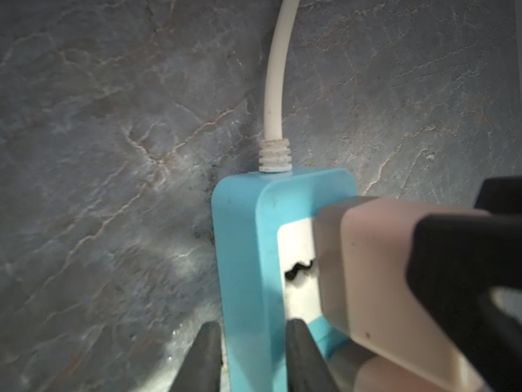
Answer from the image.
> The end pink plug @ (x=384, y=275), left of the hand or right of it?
I'd say right.
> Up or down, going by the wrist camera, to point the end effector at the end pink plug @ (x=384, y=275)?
Nudge it up.
